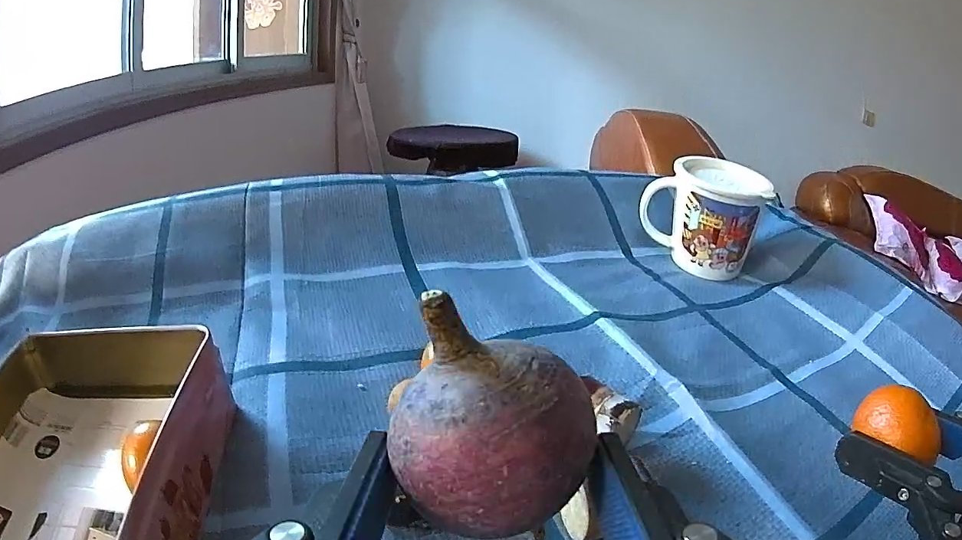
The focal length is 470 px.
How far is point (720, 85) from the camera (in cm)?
207.0
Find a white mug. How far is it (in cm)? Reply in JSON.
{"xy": [716, 209], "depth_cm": 36.7}
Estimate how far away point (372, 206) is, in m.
0.390
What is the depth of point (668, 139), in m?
1.279
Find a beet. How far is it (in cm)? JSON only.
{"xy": [490, 444], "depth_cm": 9.0}
